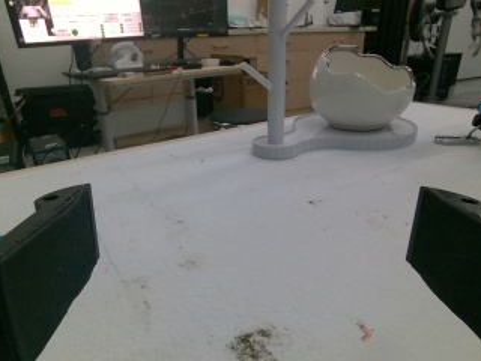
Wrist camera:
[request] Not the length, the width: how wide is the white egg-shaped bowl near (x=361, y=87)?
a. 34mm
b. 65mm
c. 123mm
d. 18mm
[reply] c. 123mm
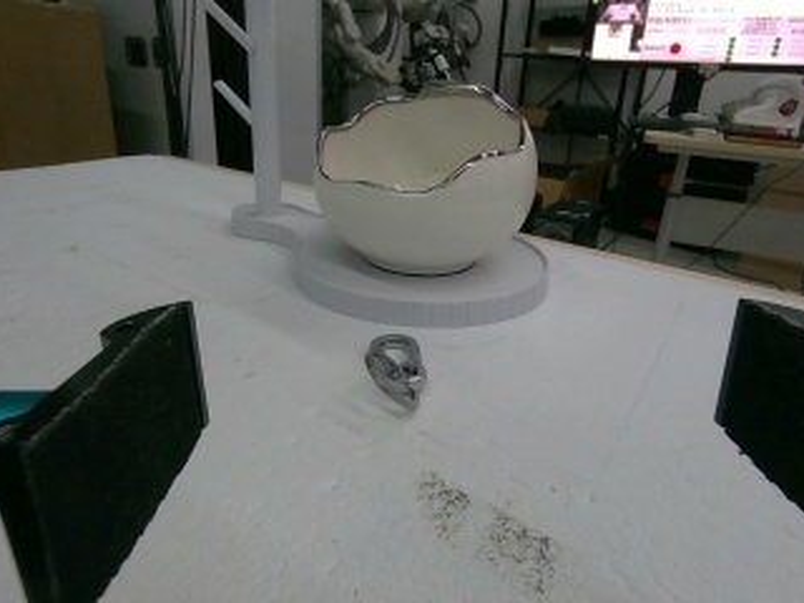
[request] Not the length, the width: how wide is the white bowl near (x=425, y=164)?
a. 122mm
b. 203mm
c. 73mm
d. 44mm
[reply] a. 122mm
